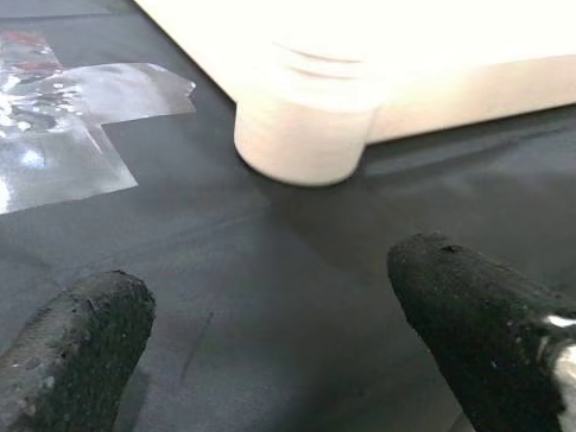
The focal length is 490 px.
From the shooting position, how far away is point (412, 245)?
99mm

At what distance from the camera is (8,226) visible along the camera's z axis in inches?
5.83

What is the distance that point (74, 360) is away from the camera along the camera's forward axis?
0.218ft

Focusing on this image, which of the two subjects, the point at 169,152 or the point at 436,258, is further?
the point at 169,152

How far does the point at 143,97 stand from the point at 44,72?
0.163 feet

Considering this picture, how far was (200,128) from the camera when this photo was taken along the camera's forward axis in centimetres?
21.7

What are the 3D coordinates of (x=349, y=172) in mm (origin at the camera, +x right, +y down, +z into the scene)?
(26, -18, 208)

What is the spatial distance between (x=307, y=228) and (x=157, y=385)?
3.24 inches

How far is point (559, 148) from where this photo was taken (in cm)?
27.3

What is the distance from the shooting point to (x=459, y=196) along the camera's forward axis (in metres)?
0.218

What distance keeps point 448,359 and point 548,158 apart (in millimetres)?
215

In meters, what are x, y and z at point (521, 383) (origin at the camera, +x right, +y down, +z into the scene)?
(0.032, 0.023, 0.067)

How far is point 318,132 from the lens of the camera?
0.594 feet

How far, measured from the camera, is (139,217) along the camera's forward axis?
0.164 m

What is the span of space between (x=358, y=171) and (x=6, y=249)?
0.142 m

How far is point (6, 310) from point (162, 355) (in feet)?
0.145

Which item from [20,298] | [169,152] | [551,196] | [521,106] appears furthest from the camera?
[521,106]

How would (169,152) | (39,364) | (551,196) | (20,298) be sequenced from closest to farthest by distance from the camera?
1. (39,364)
2. (20,298)
3. (169,152)
4. (551,196)

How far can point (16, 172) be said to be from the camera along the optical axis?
16.9 centimetres

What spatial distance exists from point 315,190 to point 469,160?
0.092 meters

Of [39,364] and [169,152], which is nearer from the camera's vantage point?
[39,364]

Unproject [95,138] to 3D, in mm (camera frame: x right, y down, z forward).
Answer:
(-79, -32, 195)

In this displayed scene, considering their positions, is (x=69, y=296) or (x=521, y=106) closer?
(x=69, y=296)
